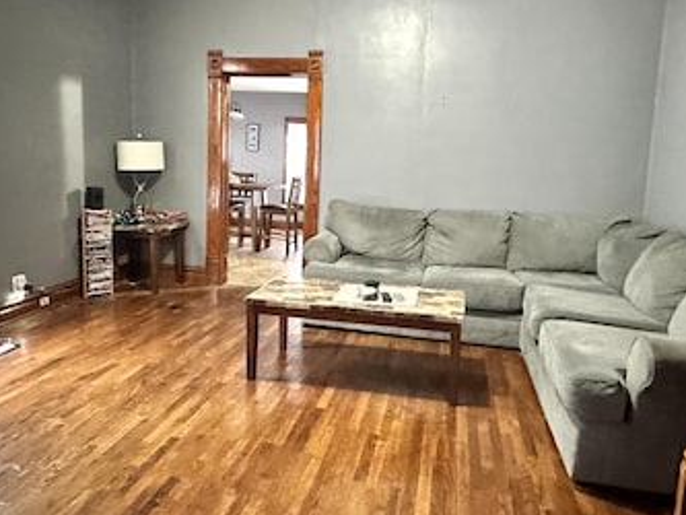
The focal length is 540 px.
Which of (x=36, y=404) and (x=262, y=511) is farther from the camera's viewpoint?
(x=36, y=404)

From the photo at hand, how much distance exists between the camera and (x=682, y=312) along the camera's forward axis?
98.3 inches

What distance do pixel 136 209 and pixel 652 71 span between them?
459 centimetres

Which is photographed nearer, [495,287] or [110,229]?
[495,287]

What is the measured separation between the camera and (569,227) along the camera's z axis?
4142 mm

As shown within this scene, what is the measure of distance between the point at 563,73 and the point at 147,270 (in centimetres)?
409

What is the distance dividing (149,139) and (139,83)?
1.72 ft

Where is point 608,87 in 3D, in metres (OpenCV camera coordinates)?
(2.14, -1.37, 4.19)

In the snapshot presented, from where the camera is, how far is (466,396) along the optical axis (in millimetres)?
2969

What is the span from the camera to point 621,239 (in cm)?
371

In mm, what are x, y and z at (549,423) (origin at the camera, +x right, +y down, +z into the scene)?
(980, 776, 2587)

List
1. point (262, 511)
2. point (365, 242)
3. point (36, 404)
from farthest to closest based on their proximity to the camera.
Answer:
1. point (365, 242)
2. point (36, 404)
3. point (262, 511)

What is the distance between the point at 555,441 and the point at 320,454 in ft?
3.48

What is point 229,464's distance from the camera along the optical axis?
2266 mm

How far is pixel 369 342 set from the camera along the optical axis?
3790 mm

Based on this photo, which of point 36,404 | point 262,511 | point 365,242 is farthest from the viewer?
point 365,242

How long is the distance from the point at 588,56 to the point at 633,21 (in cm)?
41

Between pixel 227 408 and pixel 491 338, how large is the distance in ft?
6.15

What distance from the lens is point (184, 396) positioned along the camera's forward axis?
288 centimetres

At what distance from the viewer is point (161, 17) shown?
16.0ft

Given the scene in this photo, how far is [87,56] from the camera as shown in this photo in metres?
4.37

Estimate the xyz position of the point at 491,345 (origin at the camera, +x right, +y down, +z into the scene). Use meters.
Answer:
(1.03, 0.59, 3.74)

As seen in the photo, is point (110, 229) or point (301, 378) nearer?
point (301, 378)
